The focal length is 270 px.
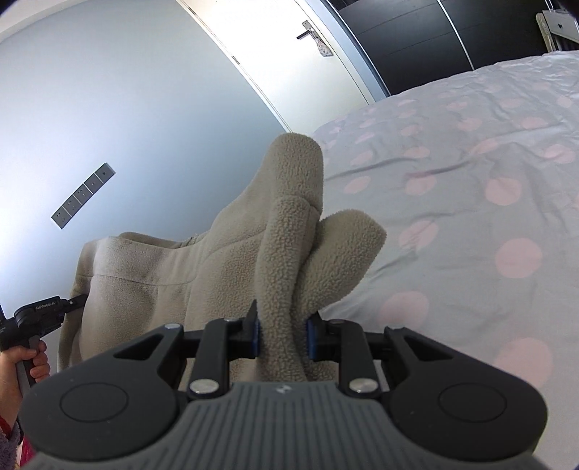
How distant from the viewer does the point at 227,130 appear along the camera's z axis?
185.6 centimetres

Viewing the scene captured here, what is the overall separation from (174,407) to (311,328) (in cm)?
6.3

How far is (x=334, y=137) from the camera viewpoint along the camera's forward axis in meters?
1.010

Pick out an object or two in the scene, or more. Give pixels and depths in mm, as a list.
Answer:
- bed (470,188): 397 mm

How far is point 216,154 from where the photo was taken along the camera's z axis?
69.51 inches

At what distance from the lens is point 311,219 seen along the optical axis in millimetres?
123

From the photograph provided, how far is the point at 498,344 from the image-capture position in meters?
0.215

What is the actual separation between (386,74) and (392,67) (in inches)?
3.32

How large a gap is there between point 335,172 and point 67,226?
1267mm

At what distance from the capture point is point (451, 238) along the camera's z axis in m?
0.361

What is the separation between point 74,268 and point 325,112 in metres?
2.117

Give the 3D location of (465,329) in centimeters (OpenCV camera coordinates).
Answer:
(20.9, 10.1, 25.6)

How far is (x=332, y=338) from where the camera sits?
9.1 cm

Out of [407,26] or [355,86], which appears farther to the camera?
[355,86]

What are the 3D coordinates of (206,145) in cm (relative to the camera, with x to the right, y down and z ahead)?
(-54.2, -66.5, 171.6)

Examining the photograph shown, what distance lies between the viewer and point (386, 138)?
72.8 cm

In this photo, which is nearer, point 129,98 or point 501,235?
point 501,235

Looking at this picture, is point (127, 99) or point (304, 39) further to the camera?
point (304, 39)
